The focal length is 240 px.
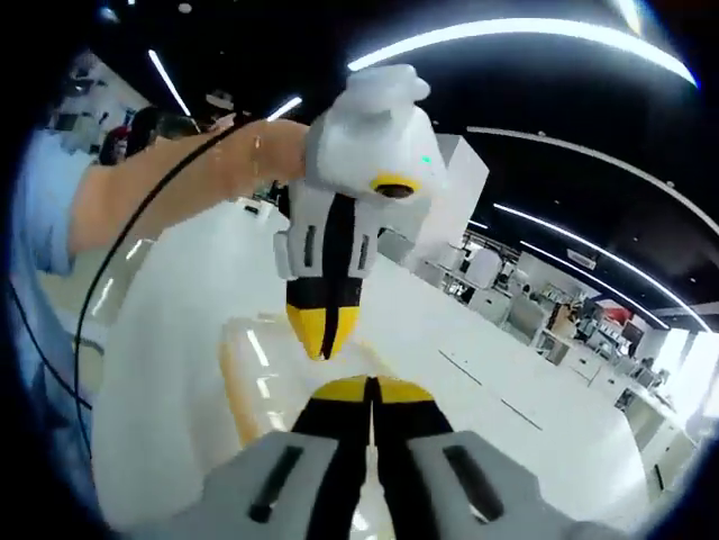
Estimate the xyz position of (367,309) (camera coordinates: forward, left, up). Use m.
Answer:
(0.540, 0.012, -0.085)

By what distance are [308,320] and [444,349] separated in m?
0.426

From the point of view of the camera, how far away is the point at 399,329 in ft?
1.670

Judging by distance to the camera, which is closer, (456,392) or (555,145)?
(456,392)

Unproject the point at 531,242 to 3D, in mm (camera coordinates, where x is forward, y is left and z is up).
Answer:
(4639, -3742, 718)

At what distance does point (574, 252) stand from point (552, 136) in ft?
11.523

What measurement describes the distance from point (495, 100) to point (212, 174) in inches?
119.03

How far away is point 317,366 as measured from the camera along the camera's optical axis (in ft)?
0.915

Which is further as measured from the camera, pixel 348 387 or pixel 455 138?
pixel 455 138

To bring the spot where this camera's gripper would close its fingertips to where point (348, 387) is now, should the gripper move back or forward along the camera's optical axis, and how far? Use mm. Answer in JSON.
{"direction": "back", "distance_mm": 29}

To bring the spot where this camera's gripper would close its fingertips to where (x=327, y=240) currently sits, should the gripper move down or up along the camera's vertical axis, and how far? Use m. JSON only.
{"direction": "up", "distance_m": 0.078}

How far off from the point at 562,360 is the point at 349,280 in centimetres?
240.3

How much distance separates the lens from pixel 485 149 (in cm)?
298.1

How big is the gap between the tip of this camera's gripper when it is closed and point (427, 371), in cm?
28.9

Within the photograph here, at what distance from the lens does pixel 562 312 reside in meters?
1.752

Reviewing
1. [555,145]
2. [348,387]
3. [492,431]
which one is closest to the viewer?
[348,387]

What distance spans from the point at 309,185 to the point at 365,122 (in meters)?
0.052

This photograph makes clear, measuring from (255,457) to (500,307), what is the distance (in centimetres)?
249.9

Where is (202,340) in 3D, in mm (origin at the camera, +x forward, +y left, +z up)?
(216, 200, -79)

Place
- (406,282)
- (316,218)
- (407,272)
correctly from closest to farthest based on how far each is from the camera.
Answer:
(316,218)
(406,282)
(407,272)

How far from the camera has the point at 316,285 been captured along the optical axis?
0.492 ft

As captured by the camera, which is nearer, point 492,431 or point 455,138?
point 492,431

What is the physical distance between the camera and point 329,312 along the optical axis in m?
0.165

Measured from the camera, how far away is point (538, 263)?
15.200 feet

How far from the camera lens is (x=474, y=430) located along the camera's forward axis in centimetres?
25.5

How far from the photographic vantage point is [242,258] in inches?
19.51

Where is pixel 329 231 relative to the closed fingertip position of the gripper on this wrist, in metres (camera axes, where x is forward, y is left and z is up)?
(0.031, 0.041, 0.084)
